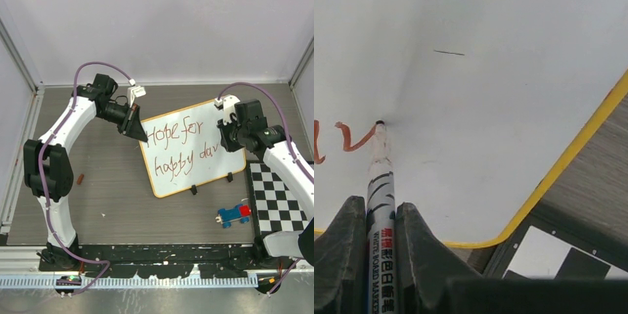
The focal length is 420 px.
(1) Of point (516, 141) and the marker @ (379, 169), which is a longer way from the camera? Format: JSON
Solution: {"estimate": "point (516, 141)"}
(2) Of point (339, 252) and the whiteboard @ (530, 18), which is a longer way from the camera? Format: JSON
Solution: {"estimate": "whiteboard @ (530, 18)"}
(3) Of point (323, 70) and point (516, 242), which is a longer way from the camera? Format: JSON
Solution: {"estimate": "point (516, 242)"}
